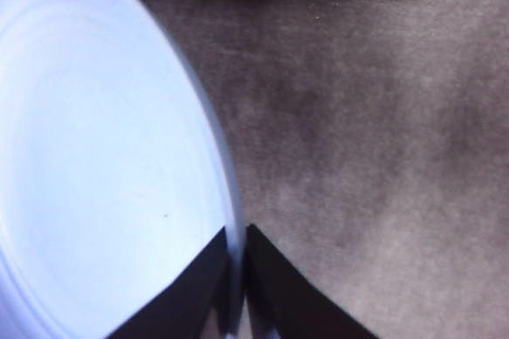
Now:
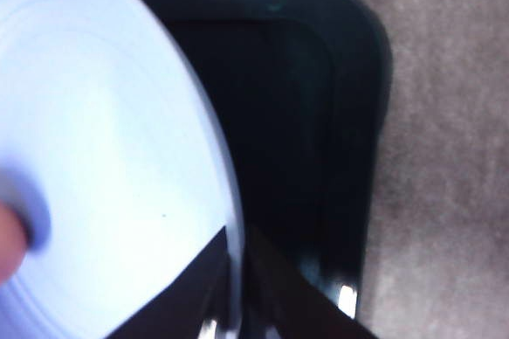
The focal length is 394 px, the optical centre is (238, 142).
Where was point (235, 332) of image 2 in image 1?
moved
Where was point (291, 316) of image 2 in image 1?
on the gripper
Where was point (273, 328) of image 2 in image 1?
on the gripper
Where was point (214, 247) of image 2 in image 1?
on the gripper
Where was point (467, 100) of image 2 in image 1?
out of view
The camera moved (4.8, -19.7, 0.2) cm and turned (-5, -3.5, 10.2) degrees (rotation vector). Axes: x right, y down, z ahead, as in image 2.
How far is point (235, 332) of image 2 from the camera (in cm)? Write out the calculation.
Same point in image 1: it moved, so can't triangulate
Depth ≈ 10.2 cm
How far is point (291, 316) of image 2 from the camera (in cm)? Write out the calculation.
Same point in image 1: it moves with the camera, so can't triangulate
Depth ≈ 7.3 cm
